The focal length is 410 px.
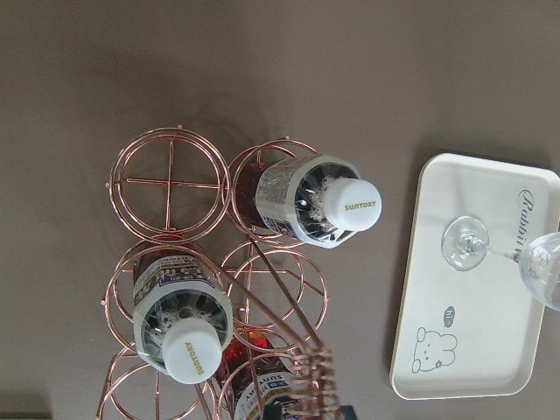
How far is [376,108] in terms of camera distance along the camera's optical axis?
465mm

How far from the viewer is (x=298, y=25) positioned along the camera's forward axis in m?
0.430

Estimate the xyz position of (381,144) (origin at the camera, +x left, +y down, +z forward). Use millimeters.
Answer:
(-116, -78, 471)

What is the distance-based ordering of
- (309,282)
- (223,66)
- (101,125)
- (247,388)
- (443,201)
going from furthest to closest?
(443,201) > (309,282) > (223,66) > (101,125) > (247,388)

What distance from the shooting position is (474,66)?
49.4 centimetres

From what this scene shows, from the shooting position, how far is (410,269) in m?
0.490

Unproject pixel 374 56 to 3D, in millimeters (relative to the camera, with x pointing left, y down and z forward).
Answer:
(-106, -175, 458)

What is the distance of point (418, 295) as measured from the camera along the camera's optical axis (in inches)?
19.94

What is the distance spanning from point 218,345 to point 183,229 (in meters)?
0.204

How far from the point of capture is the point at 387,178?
1.568ft

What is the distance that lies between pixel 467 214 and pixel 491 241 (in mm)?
54

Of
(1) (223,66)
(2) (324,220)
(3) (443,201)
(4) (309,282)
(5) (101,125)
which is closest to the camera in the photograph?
(2) (324,220)

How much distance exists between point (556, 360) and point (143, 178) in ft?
2.018

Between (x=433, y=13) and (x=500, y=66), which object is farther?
(x=500, y=66)

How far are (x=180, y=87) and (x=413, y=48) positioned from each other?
10.57 inches

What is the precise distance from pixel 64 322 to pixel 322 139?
0.324 meters

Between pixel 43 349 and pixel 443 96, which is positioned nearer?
pixel 43 349

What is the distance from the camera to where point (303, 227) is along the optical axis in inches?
10.63

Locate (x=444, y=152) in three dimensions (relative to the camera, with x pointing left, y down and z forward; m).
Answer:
(-0.199, -0.073, 0.495)

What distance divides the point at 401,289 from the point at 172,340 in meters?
0.347

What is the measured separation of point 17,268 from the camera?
1.253 feet

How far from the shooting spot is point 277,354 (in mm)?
363

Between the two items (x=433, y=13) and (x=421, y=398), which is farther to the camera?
(x=421, y=398)
